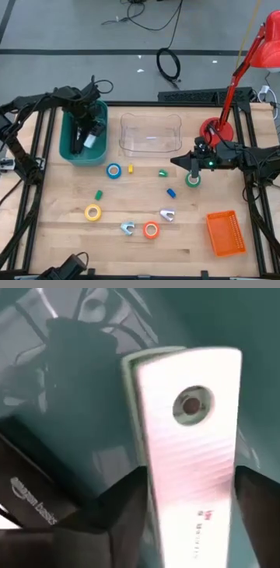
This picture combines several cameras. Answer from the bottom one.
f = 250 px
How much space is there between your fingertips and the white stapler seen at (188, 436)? 1.1 inches
